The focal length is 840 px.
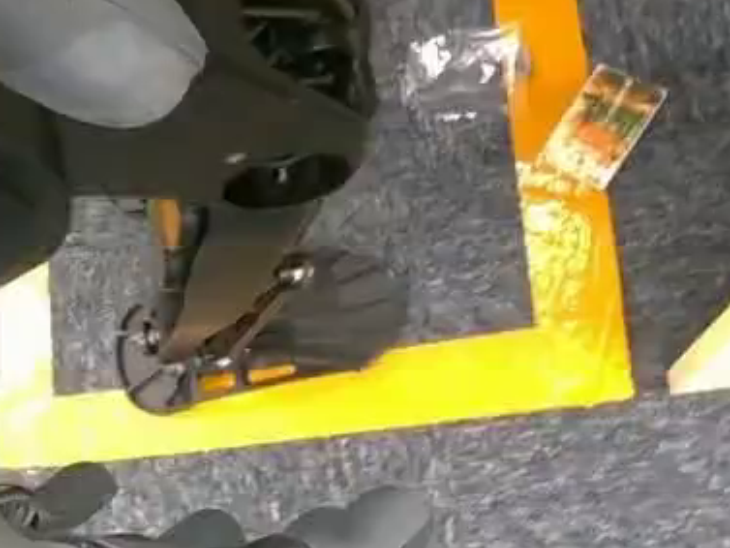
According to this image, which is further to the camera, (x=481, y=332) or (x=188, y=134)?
(x=481, y=332)

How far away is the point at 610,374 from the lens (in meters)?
0.64

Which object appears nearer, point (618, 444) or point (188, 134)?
point (188, 134)

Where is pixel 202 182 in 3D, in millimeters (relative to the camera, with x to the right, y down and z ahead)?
(-56, -31, 286)

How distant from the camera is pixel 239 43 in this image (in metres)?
0.23

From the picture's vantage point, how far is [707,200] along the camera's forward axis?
657 mm

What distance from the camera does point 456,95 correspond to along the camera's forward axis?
707 mm

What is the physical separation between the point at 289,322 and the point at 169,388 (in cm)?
11.7

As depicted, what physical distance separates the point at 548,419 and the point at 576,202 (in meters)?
0.16

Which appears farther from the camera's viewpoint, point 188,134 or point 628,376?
point 628,376

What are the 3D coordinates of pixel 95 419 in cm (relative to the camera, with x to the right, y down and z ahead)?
(-23.4, 12.7, 69.9)

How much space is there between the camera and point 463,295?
66.9 cm

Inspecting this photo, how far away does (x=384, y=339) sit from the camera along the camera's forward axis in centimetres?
66.2

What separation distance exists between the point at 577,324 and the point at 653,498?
0.13 meters

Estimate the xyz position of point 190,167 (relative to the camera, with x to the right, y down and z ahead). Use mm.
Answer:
(-58, -35, 273)

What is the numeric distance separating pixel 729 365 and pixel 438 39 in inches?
13.80

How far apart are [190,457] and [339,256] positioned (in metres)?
0.21

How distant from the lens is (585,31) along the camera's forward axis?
70.5 centimetres

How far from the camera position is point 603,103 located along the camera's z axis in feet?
2.26

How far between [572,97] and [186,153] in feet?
1.60

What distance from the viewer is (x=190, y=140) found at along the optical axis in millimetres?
257
